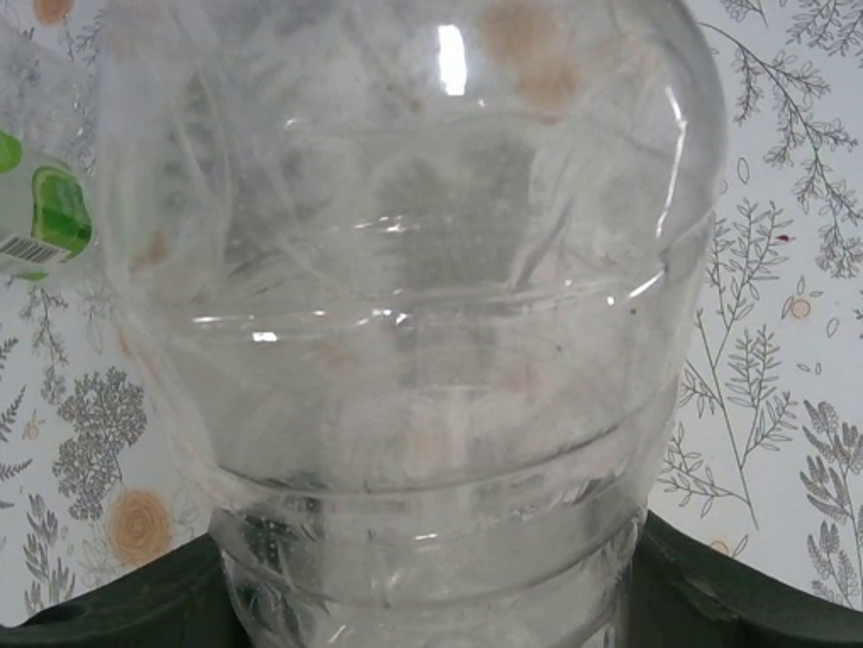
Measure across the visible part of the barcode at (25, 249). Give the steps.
True span ~ 2.4 cm
Edges: (4, 242), (54, 259)
Span in the image = sqrt((54 - 4)**2 + (259 - 242)**2) = 53 px
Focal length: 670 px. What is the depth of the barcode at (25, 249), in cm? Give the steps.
Depth = focal length * true span / span in the image = 670 * 2.4 / 53 = 30.3 cm
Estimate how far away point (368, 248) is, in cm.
30.0
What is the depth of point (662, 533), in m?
0.11
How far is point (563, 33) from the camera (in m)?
0.29
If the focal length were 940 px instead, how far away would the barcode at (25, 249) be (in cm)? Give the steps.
Depth = focal length * true span / span in the image = 940 * 2.4 / 53 = 42.6 cm
